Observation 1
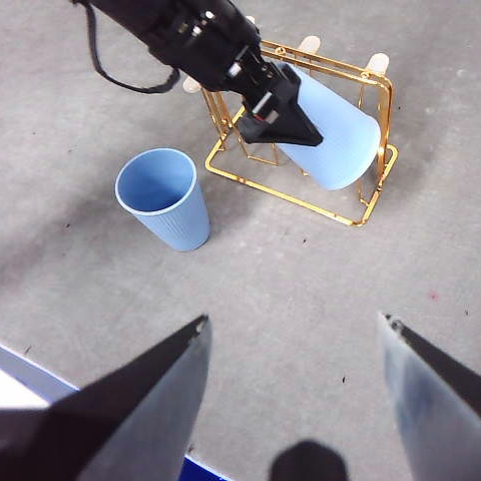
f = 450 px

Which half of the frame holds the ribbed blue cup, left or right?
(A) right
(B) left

(B)

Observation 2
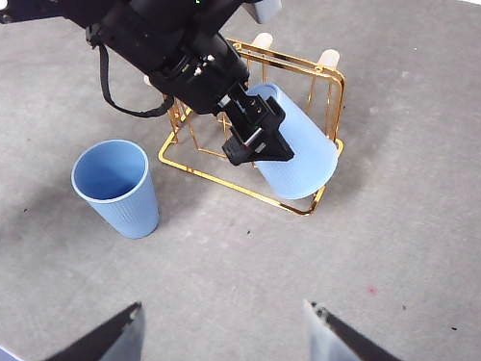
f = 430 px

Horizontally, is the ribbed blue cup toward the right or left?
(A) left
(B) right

(A)

